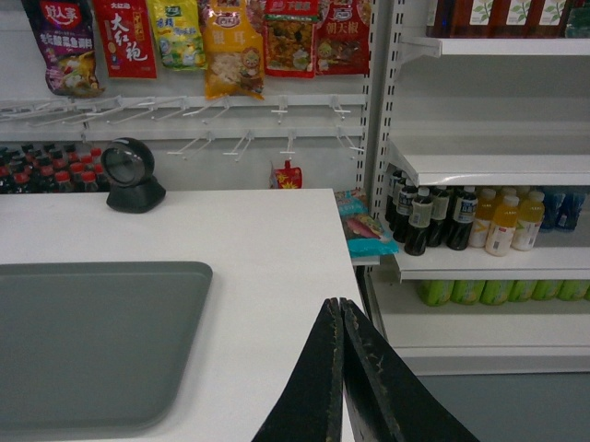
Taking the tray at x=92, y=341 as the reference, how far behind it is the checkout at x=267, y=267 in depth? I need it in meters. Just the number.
0.133
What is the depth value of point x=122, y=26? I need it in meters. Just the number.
0.972
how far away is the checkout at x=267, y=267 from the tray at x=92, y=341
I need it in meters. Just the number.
0.240
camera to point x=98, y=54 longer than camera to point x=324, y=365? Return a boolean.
True
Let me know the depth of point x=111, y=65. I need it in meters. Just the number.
1.023
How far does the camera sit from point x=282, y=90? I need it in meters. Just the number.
1.101
